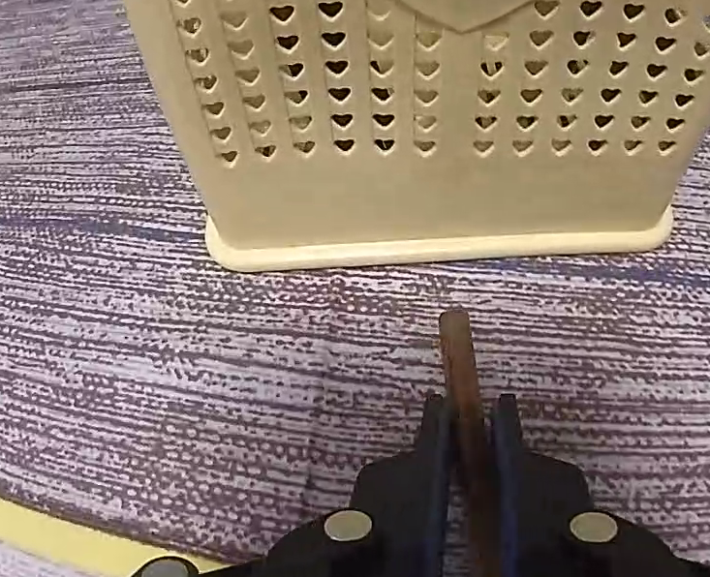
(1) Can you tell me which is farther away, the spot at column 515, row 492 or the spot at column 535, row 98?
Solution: The spot at column 535, row 98.
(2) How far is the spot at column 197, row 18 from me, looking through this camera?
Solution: 9.9 centimetres.
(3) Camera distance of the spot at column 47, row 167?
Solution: 19.4 centimetres.
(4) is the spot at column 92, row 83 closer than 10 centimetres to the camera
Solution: No.
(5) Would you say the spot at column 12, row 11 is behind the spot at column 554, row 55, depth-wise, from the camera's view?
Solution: Yes.
